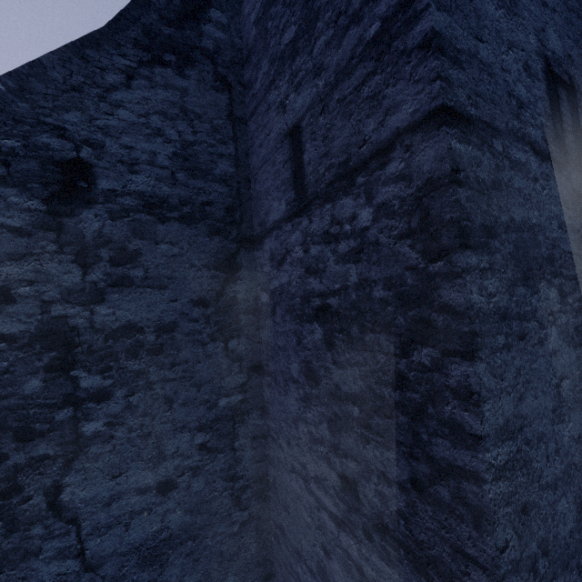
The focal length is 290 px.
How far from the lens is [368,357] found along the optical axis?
1952 mm

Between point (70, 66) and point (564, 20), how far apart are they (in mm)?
4651

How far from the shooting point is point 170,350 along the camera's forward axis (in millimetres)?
3055

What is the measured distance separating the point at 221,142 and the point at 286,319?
2372 millimetres

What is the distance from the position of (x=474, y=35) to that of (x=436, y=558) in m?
2.97

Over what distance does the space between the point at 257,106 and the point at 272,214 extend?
55.7 inches

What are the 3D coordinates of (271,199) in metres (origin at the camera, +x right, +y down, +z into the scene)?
(-0.22, -1.01, 3.21)

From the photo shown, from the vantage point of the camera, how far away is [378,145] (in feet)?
6.06

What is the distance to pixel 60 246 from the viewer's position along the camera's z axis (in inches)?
106

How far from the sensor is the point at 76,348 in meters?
2.67

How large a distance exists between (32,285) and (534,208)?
393 cm

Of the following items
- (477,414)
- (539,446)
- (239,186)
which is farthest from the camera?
(239,186)

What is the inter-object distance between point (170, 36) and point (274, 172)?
213 cm

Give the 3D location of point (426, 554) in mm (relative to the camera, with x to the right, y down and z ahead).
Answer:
(741, 1444, 1596)

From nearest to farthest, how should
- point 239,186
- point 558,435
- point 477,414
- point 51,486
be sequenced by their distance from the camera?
point 477,414 → point 558,435 → point 51,486 → point 239,186

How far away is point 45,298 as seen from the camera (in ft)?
8.52

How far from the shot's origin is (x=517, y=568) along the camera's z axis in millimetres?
1358

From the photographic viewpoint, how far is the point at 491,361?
4.72ft

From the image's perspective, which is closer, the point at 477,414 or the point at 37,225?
the point at 477,414

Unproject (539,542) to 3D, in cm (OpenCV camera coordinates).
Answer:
(126, 127, 147)

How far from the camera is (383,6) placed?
1.80 meters

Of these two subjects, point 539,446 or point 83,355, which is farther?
point 83,355
